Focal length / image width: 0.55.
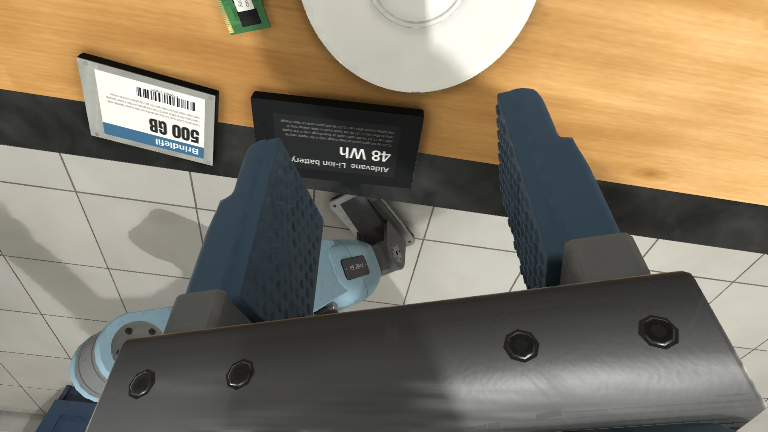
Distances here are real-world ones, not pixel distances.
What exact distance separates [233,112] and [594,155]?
0.992 ft

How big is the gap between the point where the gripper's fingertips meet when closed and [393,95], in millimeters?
218

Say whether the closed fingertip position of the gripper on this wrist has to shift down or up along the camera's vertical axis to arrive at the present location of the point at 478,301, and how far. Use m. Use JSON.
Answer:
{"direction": "down", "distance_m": 0.029}

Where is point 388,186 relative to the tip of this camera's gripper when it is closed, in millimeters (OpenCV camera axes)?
(0, -12, 263)

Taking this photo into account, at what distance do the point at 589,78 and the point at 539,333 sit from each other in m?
0.312

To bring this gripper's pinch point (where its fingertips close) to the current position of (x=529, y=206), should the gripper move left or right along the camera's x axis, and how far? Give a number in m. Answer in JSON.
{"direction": "right", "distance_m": 0.026}

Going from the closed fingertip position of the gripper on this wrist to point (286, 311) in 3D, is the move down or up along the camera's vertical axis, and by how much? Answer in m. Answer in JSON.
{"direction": "down", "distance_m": 0.039}

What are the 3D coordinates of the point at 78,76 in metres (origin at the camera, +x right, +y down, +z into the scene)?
(-0.237, -0.108, 0.333)

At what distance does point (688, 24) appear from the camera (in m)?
0.291

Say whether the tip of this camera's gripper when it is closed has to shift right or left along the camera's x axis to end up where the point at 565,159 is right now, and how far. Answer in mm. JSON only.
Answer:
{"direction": "right", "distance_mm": 34}

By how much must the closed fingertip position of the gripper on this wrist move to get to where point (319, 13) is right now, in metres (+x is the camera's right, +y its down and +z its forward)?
(-0.046, -0.116, 0.147)

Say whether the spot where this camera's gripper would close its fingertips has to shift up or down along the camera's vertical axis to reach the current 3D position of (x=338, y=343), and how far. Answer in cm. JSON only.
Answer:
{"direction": "down", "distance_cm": 3.5}

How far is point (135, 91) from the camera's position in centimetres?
32.9

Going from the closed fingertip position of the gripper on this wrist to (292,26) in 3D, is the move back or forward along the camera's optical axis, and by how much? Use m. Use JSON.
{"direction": "forward", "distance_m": 0.171}

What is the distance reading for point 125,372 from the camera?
0.073 meters

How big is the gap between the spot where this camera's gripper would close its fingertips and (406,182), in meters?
0.244

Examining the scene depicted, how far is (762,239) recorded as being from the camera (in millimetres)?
420

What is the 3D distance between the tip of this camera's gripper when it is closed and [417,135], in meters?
0.218

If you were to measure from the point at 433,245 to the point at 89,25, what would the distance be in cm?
95.4

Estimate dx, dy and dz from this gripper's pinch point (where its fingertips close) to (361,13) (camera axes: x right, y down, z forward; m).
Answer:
(-0.019, -0.119, 0.154)
